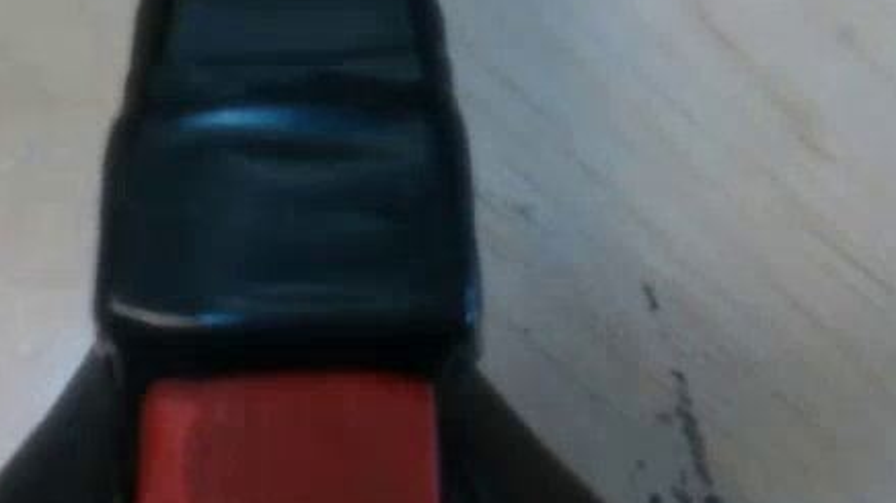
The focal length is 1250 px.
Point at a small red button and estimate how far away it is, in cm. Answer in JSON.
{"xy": [288, 501], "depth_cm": 8.3}
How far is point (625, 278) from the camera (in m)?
0.172
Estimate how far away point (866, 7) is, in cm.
18.3
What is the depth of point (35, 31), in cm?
18.1
